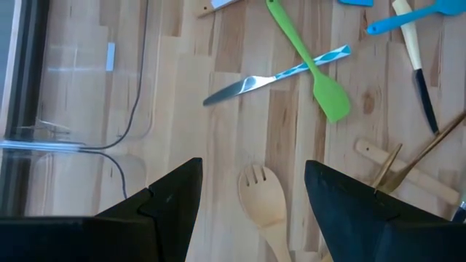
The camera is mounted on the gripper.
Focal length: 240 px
(1) Which side border of the image, left or right, has more space between it and the wooden handle located at (366, 148)?
Solution: left
(2) Which direction of camera yaw, left or right, would take the wooden handle located at (366, 148) farther from the middle of the image?
Solution: left
